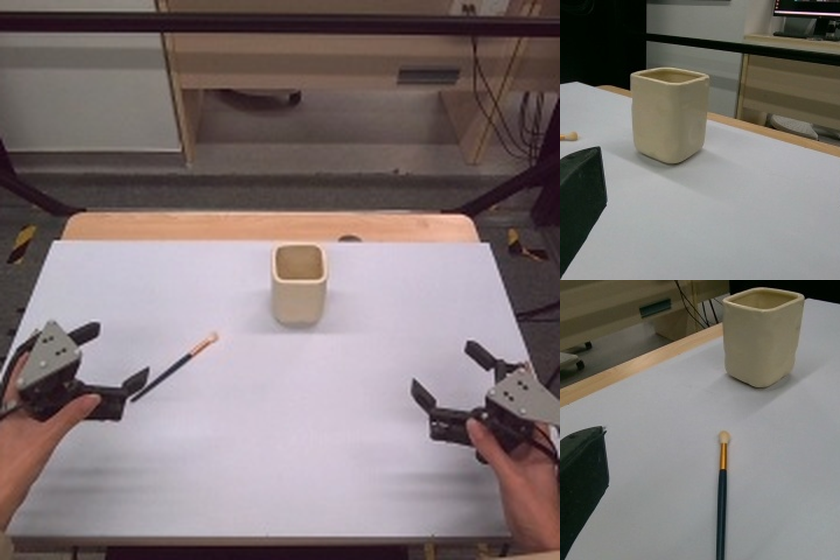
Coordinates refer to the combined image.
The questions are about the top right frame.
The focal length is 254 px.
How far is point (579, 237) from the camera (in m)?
0.072
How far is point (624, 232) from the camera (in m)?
0.219
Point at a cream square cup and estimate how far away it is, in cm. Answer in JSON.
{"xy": [669, 114], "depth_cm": 29.1}
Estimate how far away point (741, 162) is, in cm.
34.9
